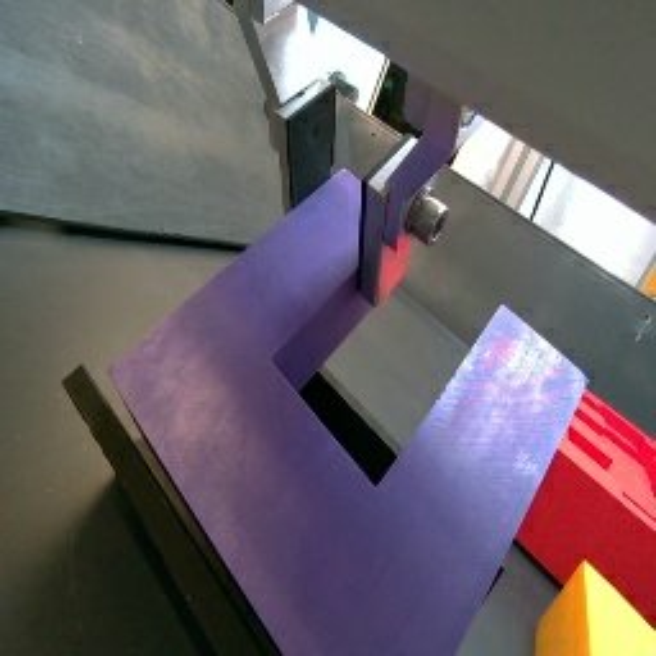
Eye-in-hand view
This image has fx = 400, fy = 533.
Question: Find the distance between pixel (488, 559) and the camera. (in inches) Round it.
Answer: 5in

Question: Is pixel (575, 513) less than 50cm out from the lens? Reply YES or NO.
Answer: YES

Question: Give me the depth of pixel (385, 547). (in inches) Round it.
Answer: 5in

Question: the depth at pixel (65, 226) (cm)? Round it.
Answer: 26cm

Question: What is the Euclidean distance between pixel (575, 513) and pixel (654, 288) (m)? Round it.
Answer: 0.40m

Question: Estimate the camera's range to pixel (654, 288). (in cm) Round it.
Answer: 49cm

